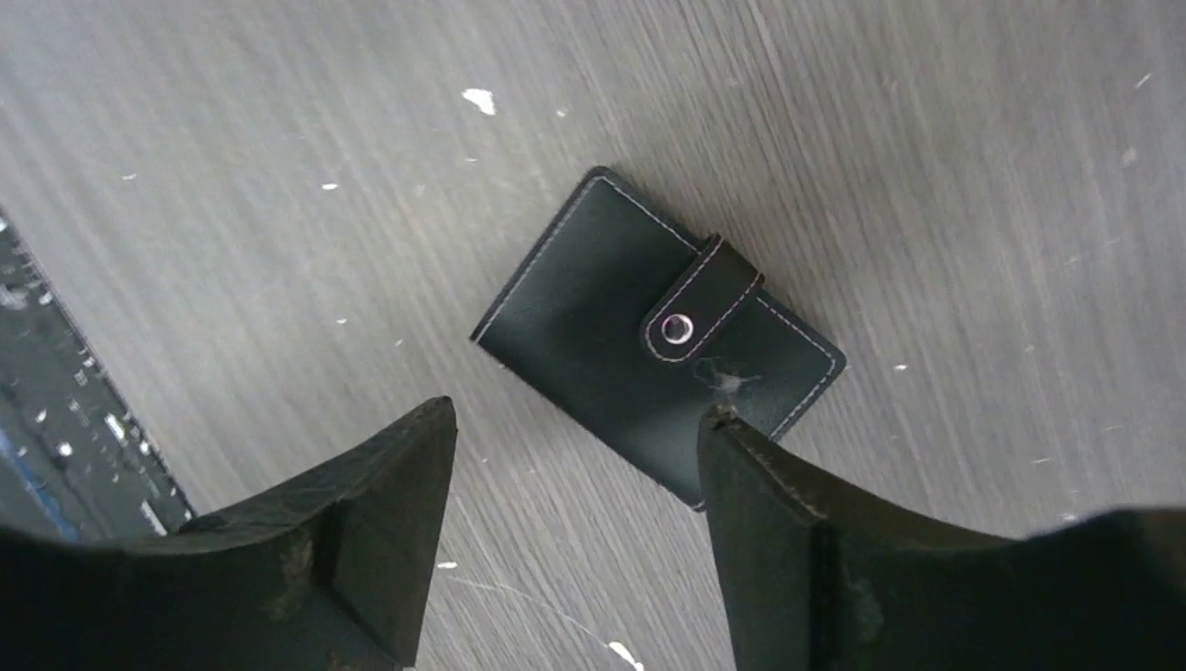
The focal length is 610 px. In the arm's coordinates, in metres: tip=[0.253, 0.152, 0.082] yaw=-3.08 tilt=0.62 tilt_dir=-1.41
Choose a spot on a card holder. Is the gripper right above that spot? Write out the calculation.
Card holder: pixel (635, 322)
Where the gripper would land: (588, 356)
Offset right in the picture ~ 0.016 m
Offset up in the picture ~ 0.011 m
Picture right, in the arm's axes = (cos(yaw), sin(yaw)) = (cos(-3.08), sin(-3.08)) = (-0.998, -0.062)
Picture up, in the arm's axes = (-sin(yaw), cos(yaw)) = (0.062, -0.998)
Move = offset right * picture right + offset up * picture up = 0.016 * (-0.998, -0.062) + 0.011 * (0.062, -0.998) = (-0.015, -0.012) m
Target = tip + move = (0.253, 0.152) + (-0.015, -0.012) = (0.238, 0.140) m
Distance to move = sqrt((-0.015)**2 + (-0.012)**2) = 0.019 m
Lined up (within 0.02 m)? 0.019 < 0.02, so yes
